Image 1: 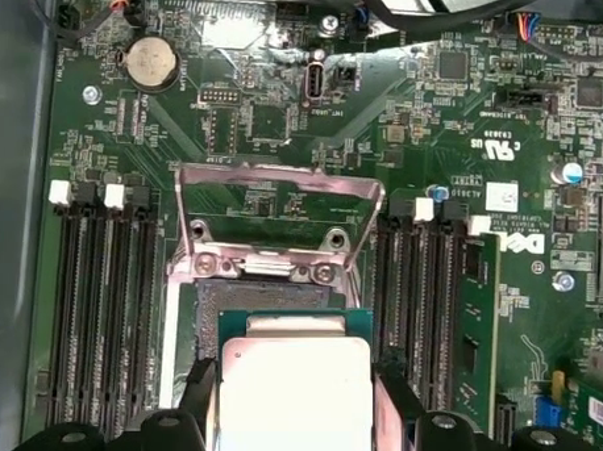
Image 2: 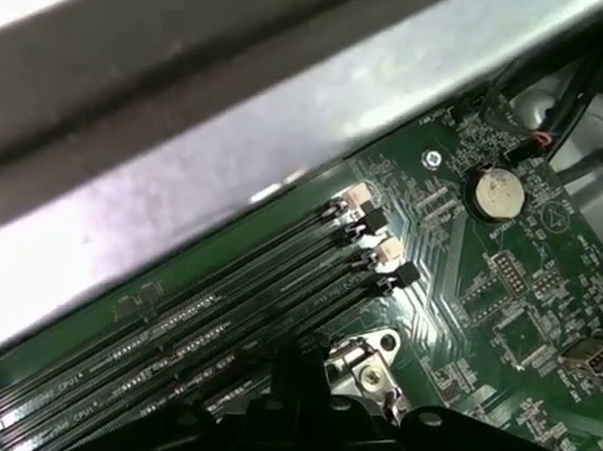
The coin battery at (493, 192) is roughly 23 mm across.
